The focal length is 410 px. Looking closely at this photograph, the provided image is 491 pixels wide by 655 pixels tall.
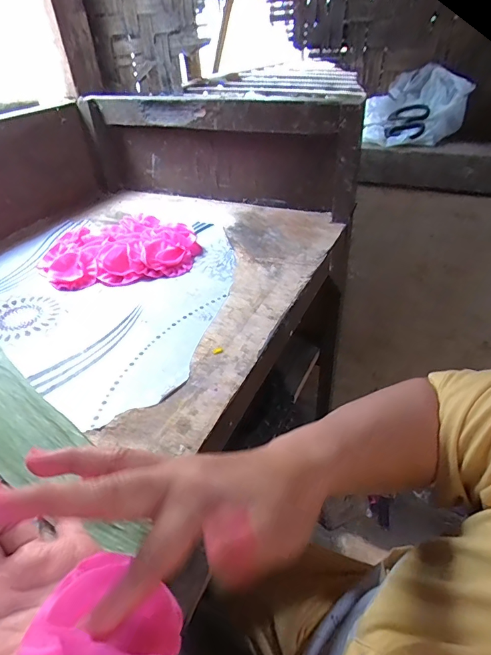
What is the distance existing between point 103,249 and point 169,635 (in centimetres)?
51.9

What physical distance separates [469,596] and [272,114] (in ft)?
2.116

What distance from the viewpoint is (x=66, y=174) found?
32.62 inches

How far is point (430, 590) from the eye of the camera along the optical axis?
10.63 inches

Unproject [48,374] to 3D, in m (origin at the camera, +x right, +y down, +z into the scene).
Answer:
(-0.209, 0.050, 0.435)

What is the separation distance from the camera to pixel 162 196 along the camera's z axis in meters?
0.833

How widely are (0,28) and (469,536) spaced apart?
1187 millimetres

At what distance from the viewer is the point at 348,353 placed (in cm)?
95.7

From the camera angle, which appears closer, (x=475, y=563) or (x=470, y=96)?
(x=475, y=563)

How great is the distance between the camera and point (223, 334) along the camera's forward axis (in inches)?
18.70

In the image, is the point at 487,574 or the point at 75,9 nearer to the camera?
the point at 487,574

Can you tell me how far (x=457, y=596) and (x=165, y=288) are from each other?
448 mm

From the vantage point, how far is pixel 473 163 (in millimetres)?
623

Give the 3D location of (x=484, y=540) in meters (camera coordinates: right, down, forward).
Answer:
(0.146, 0.130, 0.251)

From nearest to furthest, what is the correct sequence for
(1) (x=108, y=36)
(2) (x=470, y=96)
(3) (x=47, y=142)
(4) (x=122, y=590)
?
(4) (x=122, y=590) < (2) (x=470, y=96) < (3) (x=47, y=142) < (1) (x=108, y=36)

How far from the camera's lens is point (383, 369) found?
3.004 ft

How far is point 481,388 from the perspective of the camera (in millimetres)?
301

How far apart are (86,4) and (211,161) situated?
1.447 ft

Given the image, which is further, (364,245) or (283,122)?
(364,245)

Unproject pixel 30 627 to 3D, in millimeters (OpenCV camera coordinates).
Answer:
(-95, 133, 182)

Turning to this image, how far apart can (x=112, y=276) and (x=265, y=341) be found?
25.6cm

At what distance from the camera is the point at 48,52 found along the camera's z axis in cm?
87.8

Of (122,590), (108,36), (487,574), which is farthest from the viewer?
(108,36)
